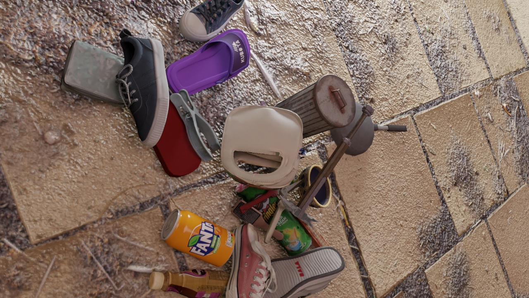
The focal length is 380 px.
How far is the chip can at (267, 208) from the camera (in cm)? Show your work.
Edges: (239, 184), (305, 251)
Physical span parallel to the image plane ≈ 22.7 cm
Span in pixels = √((305 − 239)² + (251 − 184)²) = 94 px
Depth = focal length × physical span ÷ span in pixels = 380 × 22.7 ÷ 94 = 91.8 cm
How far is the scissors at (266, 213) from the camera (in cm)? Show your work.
Edges: (235, 186), (278, 237)
Physical span parallel to the image plane ≈ 15.0 cm
Span in pixels = √((278 − 235)² + (237 − 186)²) = 67 px
Depth = focal length × physical span ÷ span in pixels = 380 × 15.0 ÷ 67 = 85.1 cm
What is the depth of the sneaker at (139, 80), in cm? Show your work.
Edges: (129, 31), (145, 145)
Physical span parallel to the image plane ≈ 22.4 cm
Span in pixels = √((145 − 129)² + (145 − 31)²) = 115 px
Depth = focal length × physical span ÷ span in pixels = 380 × 22.4 ÷ 115 = 74.0 cm
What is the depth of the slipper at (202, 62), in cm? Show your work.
Edges: (170, 89), (248, 42)
Physical span parallel to the image plane ≈ 21.7 cm
Span in pixels = √((248 − 170)² + (89 − 42)²) = 91 px
Depth = focal length × physical span ÷ span in pixels = 380 × 21.7 ÷ 91 = 90.6 cm
